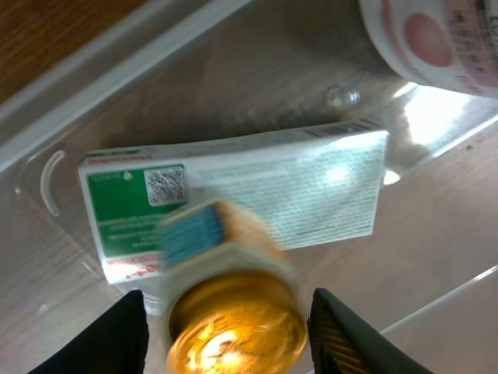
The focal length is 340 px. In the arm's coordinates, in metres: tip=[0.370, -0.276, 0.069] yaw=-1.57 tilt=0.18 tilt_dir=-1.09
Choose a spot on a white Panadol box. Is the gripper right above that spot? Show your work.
White Panadol box: at (300, 175)
Where the gripper would land: (227, 307)
Offset right in the picture ~ 0.035 m
Offset up in the picture ~ 0.023 m
Picture right, in the arm's axes = (cos(yaw), sin(yaw)) = (cos(-1.57), sin(-1.57)) = (0.001, -1.000)
Picture up, in the arm's axes = (-sin(yaw), cos(yaw)) = (1.000, 0.001)
Move = offset right * picture right + offset up * picture up = 0.035 * (0.001, -1.000) + 0.023 * (1.000, 0.001) = (0.023, -0.035) m
New position = tip + move = (0.370, -0.276) + (0.023, -0.035) = (0.393, -0.311) m
Distance to move = sqrt(0.023**2 + (-0.035)**2) = 0.042 m
Lined up (within 0.02 m)? 0.042 >= 0.02, so no
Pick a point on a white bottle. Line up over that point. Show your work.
White bottle: at (477, 47)
Where the gripper would land: (227, 307)
Offset right in the picture ~ 0.072 m
Offset up in the picture ~ 0.069 m
Picture right, in the arm's axes = (cos(yaw), sin(yaw)) = (cos(-1.57), sin(-1.57)) = (0.001, -1.000)
Picture up, in the arm's axes = (-sin(yaw), cos(yaw)) = (1.000, 0.001)
Move = offset right * picture right + offset up * picture up = 0.072 * (0.001, -1.000) + 0.069 * (1.000, 0.001) = (0.069, -0.072) m
New position = tip + move = (0.370, -0.276) + (0.069, -0.072) = (0.439, -0.348) m
Distance to move = sqrt(0.069**2 + (-0.072)**2) = 0.100 m
Lined up before moving (within 0.02 m)? 0.100 >= 0.02, so no
